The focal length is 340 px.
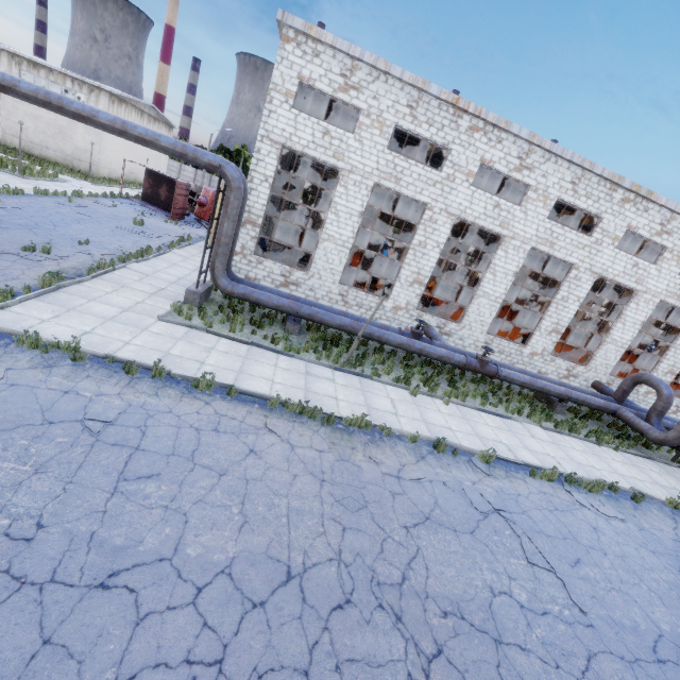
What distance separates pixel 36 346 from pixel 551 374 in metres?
24.0

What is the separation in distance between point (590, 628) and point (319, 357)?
934 cm

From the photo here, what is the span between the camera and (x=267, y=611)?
14.8 feet

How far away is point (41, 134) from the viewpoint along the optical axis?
104 feet

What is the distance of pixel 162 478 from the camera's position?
5773 mm

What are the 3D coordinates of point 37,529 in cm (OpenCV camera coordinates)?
(-396, 248, 445)

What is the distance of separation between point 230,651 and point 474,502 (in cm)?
605

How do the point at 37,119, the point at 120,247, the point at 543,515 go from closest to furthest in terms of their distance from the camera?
the point at 543,515, the point at 120,247, the point at 37,119

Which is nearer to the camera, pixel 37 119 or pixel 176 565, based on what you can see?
pixel 176 565

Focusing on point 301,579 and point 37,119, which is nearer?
point 301,579

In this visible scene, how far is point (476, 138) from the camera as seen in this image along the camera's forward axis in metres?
15.8

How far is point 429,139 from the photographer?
51.4ft

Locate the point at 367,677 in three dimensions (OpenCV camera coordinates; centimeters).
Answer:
(34, 419, 423)

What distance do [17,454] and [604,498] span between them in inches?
569

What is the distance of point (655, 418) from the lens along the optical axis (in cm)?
1602

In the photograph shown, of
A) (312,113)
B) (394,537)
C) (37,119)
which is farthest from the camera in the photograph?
(37,119)

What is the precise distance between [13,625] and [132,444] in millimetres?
2864

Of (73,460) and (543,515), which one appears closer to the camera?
(73,460)

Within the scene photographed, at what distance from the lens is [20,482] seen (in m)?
4.91

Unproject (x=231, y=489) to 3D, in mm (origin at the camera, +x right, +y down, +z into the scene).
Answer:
(-1941, 2660, 6059)

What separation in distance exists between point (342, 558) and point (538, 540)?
193 inches

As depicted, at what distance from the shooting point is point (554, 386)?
16047 mm

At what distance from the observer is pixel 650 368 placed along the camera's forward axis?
73.4 ft
